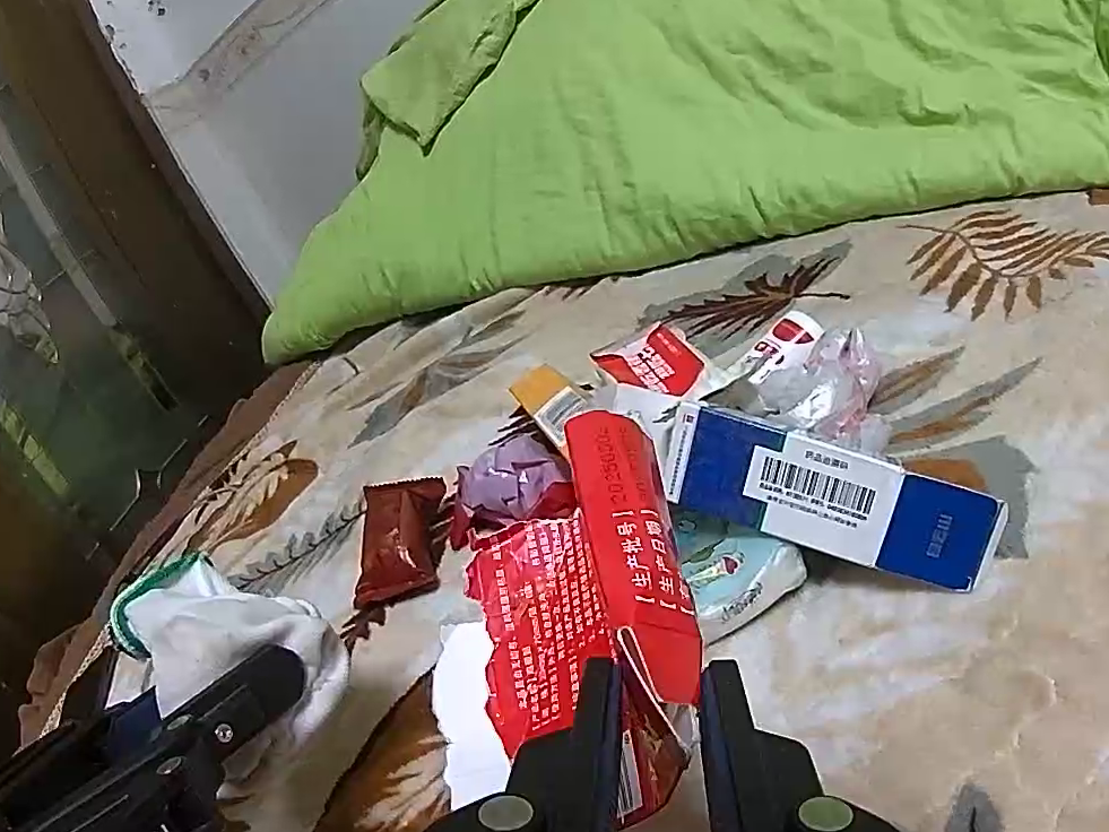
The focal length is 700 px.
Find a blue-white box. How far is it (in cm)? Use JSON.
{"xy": [805, 490], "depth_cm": 21.3}
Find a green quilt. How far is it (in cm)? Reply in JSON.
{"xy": [899, 0], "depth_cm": 45.4}
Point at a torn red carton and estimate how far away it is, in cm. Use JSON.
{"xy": [547, 607], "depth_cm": 16.7}
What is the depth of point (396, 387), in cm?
54.1
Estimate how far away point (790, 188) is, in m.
0.467
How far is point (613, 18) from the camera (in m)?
0.538
